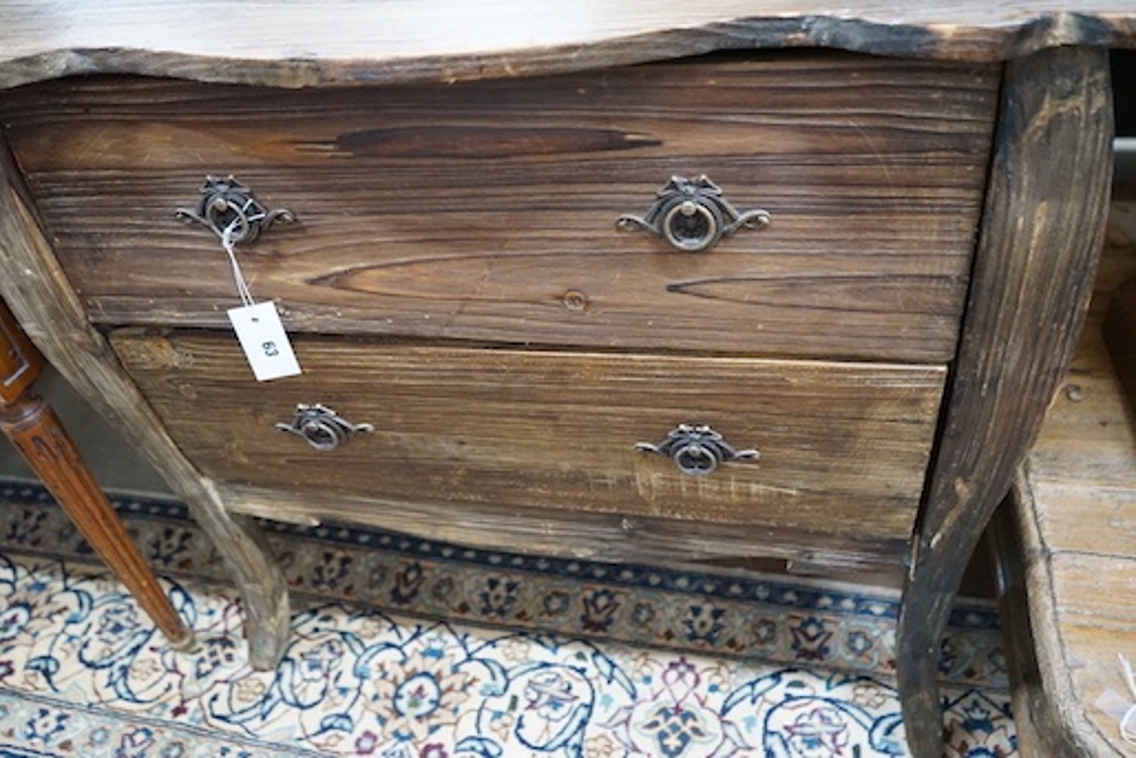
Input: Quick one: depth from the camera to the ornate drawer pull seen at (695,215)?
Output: Around 1.16 meters.
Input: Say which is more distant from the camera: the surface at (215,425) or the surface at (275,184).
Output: The surface at (215,425).
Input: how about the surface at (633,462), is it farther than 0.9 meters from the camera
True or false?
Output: True.
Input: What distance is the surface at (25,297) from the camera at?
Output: Around 1.35 meters.
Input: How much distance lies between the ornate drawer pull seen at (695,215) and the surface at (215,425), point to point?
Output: Around 0.56 meters.
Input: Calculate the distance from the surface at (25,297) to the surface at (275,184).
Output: Around 0.29 meters.
